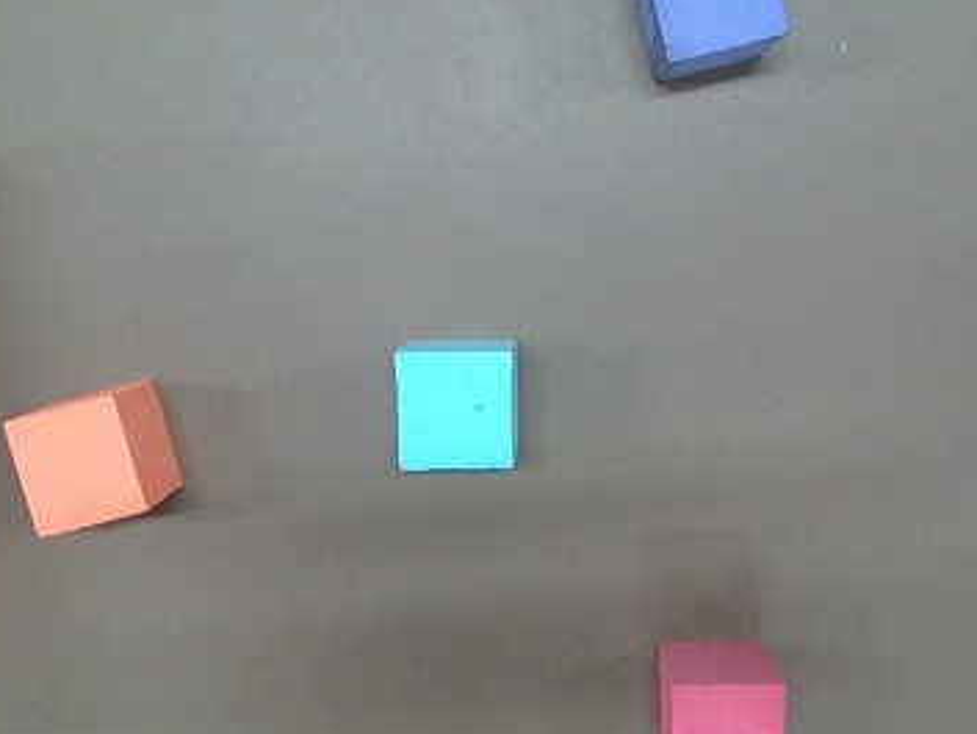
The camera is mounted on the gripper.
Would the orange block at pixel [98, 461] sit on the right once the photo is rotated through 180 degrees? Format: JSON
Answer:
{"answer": "yes"}
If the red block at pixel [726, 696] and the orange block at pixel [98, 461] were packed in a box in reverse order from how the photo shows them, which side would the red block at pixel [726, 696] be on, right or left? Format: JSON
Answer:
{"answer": "left"}
